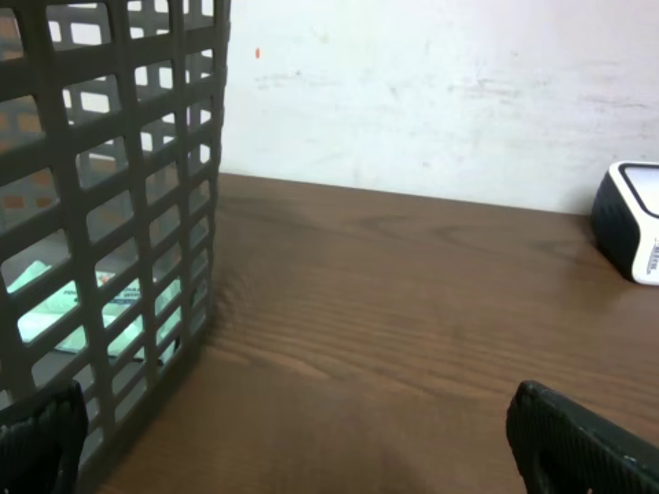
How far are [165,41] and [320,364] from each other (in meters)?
0.241

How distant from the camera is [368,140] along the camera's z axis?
58.7 cm

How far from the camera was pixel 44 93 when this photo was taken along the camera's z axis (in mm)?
129

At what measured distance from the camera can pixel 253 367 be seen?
32.7 cm

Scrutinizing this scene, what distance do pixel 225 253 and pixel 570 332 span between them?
1.063 feet

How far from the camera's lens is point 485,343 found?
0.370 metres

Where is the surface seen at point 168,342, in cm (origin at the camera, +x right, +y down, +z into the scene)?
(-9.7, 5.7, 26.0)

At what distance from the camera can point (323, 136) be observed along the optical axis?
592 mm

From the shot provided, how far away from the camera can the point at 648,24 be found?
0.488 m

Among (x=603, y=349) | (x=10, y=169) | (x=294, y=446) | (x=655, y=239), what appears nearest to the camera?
(x=10, y=169)

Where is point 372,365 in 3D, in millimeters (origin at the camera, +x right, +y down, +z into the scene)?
(32, 89, 339)

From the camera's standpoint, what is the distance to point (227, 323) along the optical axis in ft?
1.200

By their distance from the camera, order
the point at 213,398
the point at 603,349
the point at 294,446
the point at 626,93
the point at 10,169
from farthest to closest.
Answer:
the point at 626,93 → the point at 603,349 → the point at 213,398 → the point at 294,446 → the point at 10,169

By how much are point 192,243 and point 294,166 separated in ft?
1.226

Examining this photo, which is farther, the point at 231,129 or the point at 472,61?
the point at 231,129

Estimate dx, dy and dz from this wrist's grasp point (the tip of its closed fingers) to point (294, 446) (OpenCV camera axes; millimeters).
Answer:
(-14, 90, 180)

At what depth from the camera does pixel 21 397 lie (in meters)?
0.149

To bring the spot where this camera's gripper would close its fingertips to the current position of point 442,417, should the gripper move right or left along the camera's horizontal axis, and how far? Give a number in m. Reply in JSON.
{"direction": "right", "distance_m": 0.084}

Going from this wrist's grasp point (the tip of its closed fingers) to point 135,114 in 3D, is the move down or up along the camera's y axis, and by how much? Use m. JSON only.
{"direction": "up", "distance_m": 0.087}

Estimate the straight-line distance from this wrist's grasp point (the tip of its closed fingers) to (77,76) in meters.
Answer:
0.125

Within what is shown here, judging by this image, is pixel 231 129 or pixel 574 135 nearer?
pixel 574 135

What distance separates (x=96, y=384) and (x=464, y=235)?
0.425 meters

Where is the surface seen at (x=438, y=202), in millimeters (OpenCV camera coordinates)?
(141, -58, 596)

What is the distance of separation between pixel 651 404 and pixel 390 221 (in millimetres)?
298

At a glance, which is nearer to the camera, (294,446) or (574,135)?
(294,446)

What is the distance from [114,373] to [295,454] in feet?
0.405

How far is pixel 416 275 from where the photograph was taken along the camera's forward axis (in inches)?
17.60
